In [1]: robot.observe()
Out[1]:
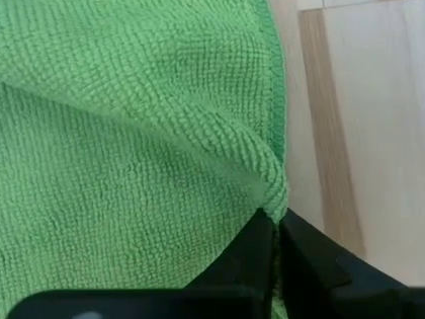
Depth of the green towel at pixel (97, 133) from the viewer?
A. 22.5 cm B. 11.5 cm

B

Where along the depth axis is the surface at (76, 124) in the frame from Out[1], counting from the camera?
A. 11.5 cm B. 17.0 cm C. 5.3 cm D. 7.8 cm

A

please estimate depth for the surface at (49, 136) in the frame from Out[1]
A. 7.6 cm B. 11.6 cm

B

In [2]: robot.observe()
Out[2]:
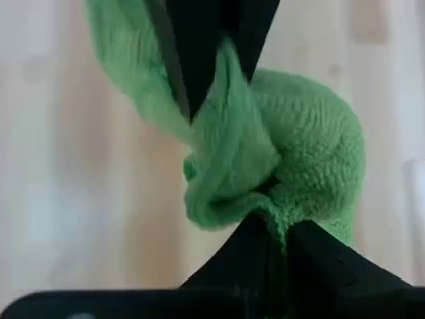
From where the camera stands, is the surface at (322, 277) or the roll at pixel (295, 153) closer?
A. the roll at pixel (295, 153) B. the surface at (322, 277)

B

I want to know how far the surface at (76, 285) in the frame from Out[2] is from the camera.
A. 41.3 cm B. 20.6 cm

B

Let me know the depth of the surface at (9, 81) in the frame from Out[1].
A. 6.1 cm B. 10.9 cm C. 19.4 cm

B

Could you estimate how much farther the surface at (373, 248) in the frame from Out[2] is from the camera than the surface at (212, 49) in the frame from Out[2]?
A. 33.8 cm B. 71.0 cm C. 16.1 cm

C

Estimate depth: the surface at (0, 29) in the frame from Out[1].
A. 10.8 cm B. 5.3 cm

A

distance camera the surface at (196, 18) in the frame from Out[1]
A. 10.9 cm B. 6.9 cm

A

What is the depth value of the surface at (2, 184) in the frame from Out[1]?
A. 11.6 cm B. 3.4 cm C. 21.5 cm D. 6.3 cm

A

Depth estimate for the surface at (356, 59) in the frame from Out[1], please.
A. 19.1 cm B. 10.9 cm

B

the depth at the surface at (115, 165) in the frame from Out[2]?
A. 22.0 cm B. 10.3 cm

A

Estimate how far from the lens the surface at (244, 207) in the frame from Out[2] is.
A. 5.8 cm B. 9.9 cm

B

